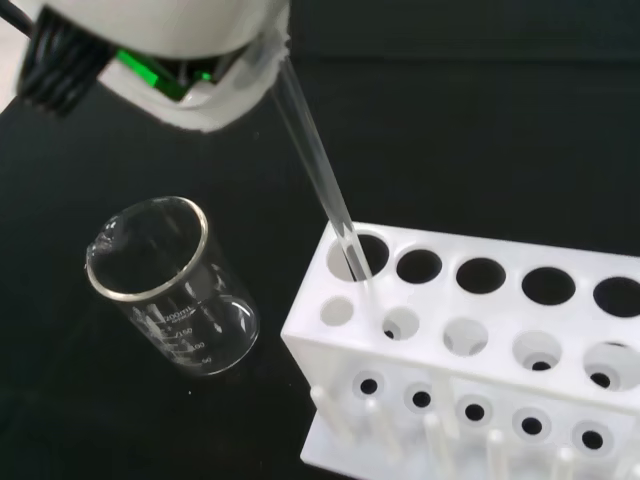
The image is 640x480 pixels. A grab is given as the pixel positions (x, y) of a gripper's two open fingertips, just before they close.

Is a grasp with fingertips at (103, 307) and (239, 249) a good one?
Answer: Yes

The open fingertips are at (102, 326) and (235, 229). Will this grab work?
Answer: Yes

